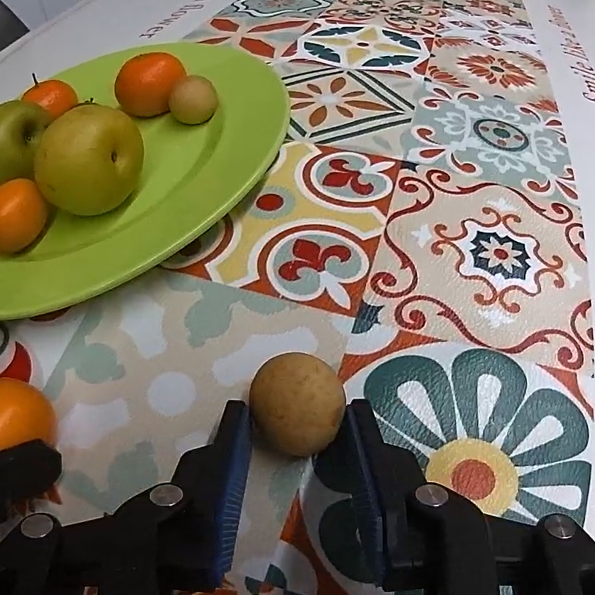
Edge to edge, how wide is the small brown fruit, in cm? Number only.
2.6
